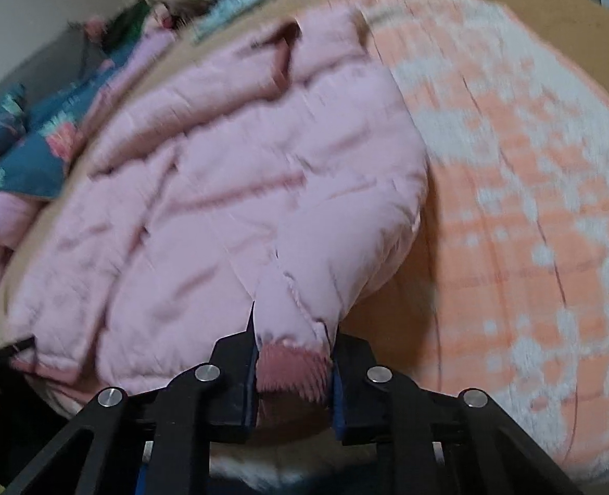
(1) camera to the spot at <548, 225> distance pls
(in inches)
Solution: About 6.5 inches.
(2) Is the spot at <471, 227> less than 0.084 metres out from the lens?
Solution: No
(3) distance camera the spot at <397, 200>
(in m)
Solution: It's 0.159 metres away.
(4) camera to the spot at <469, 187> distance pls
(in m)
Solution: The camera is 0.210 metres from the spot at <469, 187>.
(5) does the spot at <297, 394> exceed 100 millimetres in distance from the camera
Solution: No
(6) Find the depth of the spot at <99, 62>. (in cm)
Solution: The camera is 161.8 centimetres from the spot at <99, 62>.
